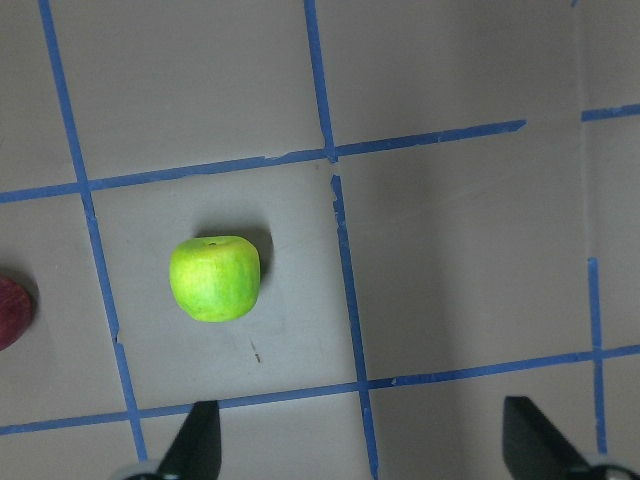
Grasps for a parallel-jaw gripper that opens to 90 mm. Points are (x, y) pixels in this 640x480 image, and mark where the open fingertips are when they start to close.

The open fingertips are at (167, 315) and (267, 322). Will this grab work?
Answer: No

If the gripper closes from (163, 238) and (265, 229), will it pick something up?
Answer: No

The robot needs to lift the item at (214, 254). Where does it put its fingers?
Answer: [[166, 278], [267, 276]]

